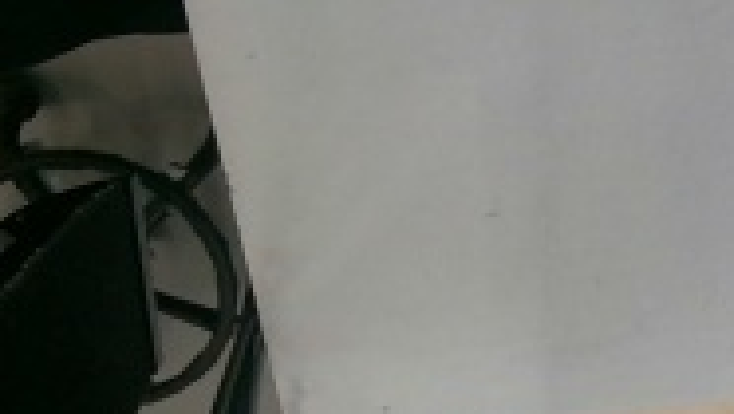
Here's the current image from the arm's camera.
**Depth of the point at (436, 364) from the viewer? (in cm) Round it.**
About 37 centimeters.

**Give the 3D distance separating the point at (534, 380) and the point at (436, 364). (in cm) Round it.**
About 4 centimeters.

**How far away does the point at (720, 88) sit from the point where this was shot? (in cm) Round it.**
About 31 centimeters.

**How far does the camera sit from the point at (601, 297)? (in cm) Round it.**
About 35 centimeters.

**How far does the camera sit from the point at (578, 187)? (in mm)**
About 329 millimeters.

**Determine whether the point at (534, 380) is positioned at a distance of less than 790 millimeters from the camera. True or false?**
True.

